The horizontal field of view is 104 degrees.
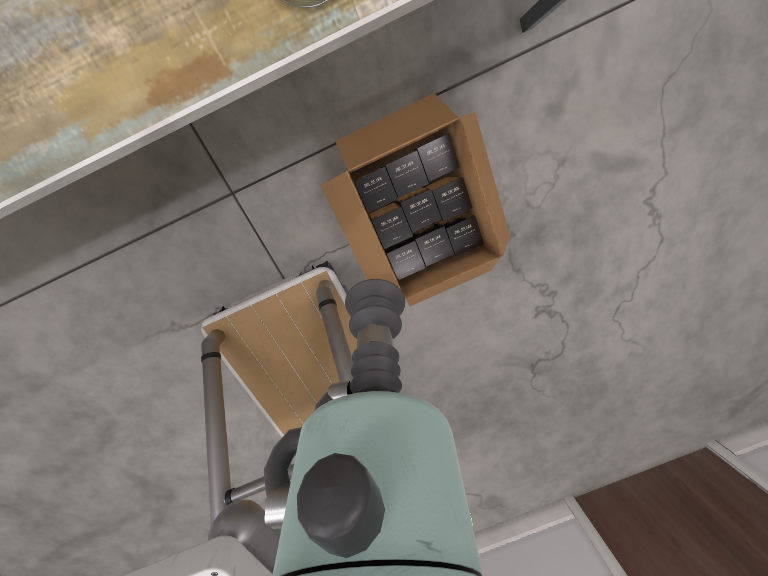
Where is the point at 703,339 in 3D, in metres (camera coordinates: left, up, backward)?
(-1.528, -0.246, -1.439)

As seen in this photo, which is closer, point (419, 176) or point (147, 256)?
point (419, 176)

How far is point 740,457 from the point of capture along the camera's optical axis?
62.83 inches

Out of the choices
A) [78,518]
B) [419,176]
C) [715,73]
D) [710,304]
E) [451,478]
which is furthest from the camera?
[78,518]

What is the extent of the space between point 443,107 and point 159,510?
2.152 m

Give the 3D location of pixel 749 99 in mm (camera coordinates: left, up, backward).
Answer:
(-1313, 677, -1081)

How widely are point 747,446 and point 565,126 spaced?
2.007m

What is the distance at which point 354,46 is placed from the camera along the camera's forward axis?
922 millimetres

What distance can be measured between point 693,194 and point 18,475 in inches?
122.34

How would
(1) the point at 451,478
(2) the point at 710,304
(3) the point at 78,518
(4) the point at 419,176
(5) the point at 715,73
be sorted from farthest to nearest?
1. (3) the point at 78,518
2. (2) the point at 710,304
3. (5) the point at 715,73
4. (4) the point at 419,176
5. (1) the point at 451,478

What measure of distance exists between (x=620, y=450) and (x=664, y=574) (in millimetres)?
498

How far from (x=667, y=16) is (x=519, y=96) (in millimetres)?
516

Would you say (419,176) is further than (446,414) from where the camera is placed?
No

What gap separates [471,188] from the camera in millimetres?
896

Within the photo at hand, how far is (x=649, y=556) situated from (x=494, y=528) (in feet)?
2.327

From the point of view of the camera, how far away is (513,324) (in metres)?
1.314

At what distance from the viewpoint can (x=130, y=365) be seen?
1216mm

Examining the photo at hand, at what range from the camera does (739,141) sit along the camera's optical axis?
1130 mm

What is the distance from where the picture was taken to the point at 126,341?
118.0 centimetres

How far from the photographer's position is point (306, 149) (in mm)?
1007

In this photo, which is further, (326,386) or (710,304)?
(710,304)

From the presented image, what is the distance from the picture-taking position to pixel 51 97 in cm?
29.1

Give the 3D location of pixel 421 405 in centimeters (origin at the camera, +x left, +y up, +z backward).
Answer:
(-0.9, -2.7, -6.9)
